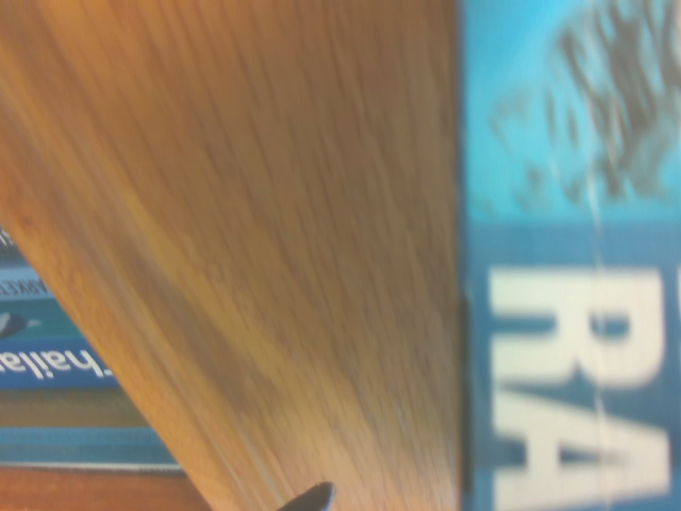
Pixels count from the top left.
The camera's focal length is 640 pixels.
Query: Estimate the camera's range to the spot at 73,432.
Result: 25.6 cm
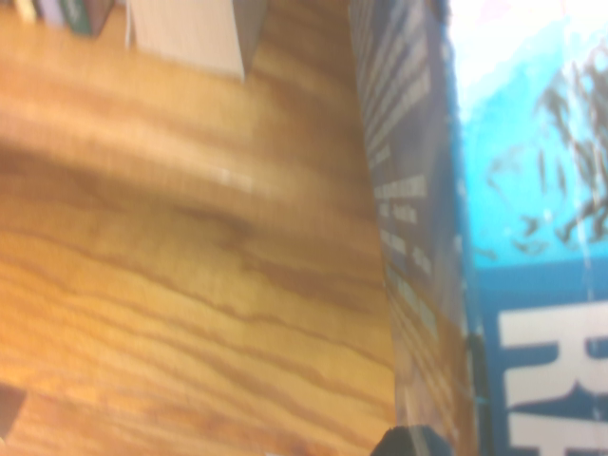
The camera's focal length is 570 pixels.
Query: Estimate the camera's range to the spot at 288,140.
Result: 21.0 cm
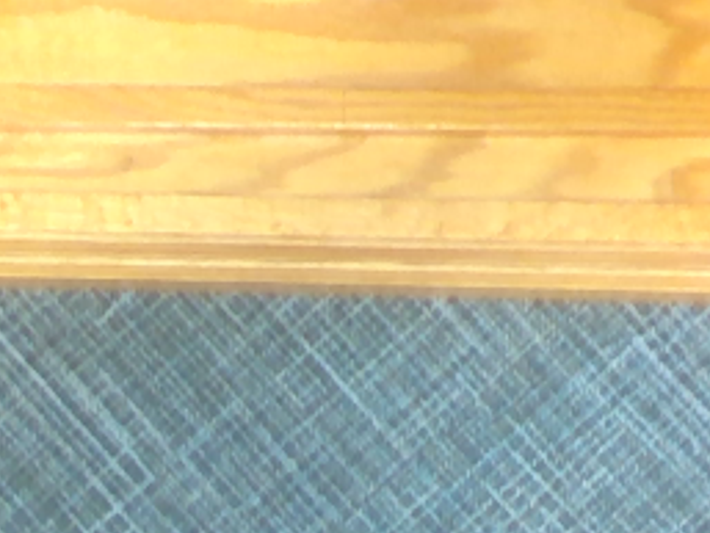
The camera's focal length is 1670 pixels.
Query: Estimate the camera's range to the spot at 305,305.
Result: 42.3 cm
